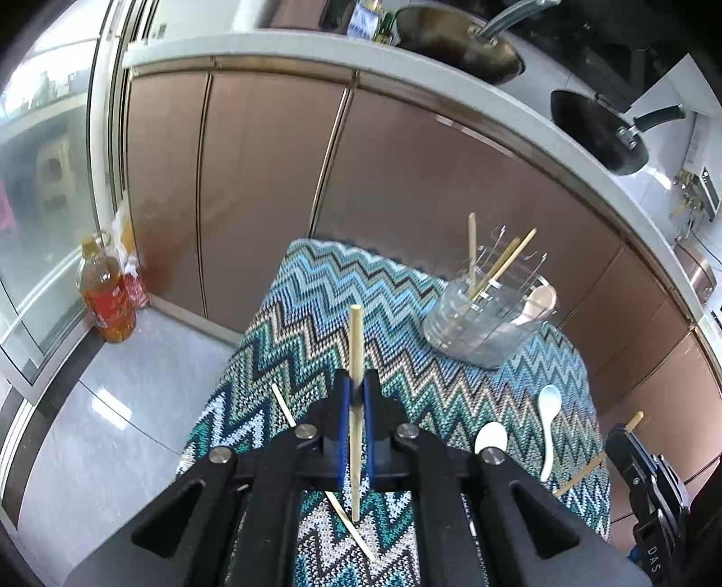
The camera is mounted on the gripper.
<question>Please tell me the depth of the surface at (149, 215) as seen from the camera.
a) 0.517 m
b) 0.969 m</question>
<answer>a</answer>
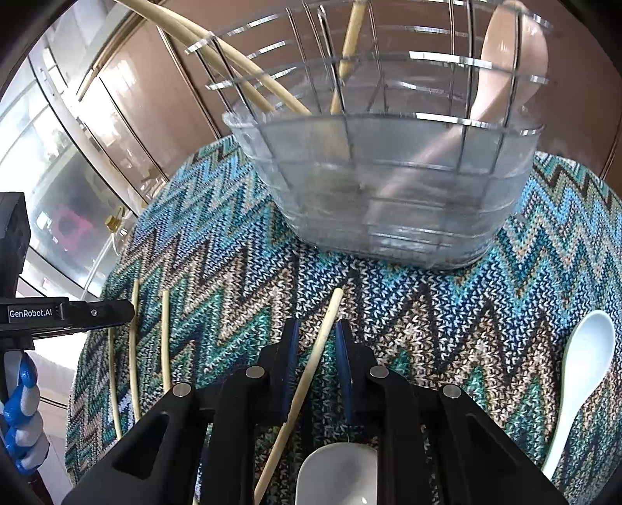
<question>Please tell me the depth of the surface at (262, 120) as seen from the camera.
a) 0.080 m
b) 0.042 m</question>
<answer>a</answer>
